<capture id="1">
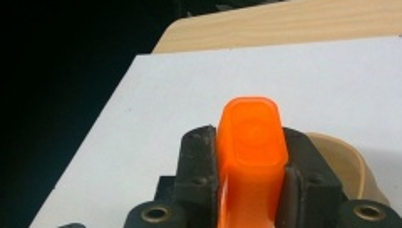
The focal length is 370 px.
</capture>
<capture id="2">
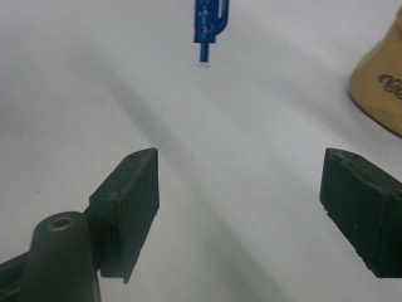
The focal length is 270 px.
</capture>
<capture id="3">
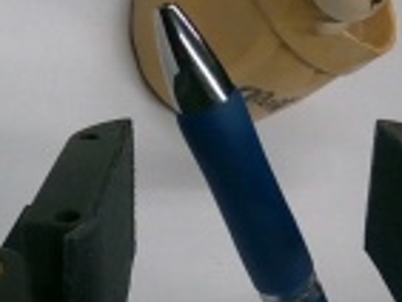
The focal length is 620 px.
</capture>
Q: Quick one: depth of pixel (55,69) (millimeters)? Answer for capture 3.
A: As far as I can tell, pixel (55,69) is 220mm from the camera.
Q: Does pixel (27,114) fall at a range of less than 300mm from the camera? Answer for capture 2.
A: yes
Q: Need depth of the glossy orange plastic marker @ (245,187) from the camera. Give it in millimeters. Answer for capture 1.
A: Looking through the camera, the glossy orange plastic marker @ (245,187) is about 87mm away.
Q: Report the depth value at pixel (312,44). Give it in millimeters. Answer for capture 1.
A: The camera is separated from pixel (312,44) by 384mm.
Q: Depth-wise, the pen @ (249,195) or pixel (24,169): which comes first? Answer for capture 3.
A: The nearer to the camera, of the pen @ (249,195) and pixel (24,169), is the pen @ (249,195).
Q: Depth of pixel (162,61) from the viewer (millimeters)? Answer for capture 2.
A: Relative to the camera, pixel (162,61) sits at a depth of 230mm.
